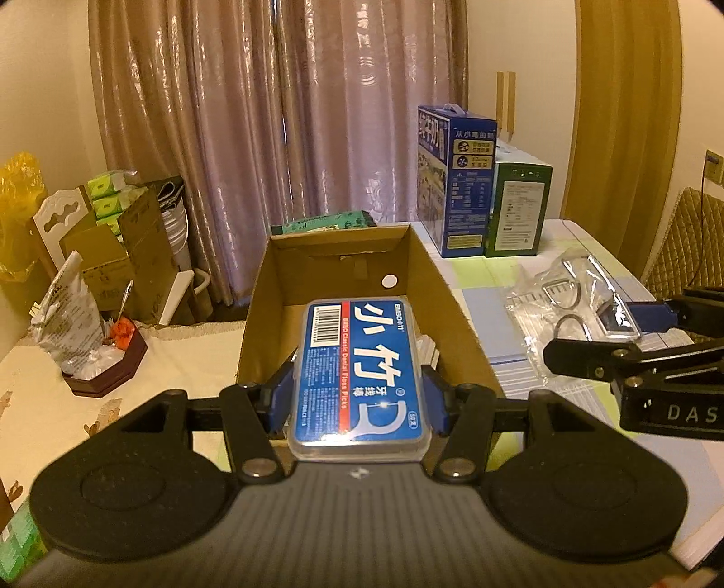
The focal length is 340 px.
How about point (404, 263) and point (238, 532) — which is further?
point (404, 263)

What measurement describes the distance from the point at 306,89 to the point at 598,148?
1159mm

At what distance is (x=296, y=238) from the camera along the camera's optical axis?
0.471 metres

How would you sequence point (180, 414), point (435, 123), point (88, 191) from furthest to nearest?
1. point (88, 191)
2. point (435, 123)
3. point (180, 414)

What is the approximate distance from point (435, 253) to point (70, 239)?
1.064m

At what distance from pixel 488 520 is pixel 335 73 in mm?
1549

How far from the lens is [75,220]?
93.7 centimetres

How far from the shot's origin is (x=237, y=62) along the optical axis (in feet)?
3.781

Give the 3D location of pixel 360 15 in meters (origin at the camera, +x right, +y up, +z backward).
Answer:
(0.006, 1.166, -1.090)

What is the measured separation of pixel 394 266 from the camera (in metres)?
0.515

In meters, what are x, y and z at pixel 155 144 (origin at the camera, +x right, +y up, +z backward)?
(-0.993, 0.702, -1.319)

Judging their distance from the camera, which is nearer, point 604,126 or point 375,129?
point 604,126

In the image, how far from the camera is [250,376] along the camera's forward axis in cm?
29.2

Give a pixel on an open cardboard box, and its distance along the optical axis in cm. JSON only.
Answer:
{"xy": [446, 289], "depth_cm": 35.3}

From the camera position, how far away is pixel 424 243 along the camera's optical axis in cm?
69.9

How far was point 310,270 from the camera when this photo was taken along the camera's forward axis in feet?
1.658

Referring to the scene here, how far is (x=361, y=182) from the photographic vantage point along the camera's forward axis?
1.551 meters

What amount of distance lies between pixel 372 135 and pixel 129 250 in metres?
1.107
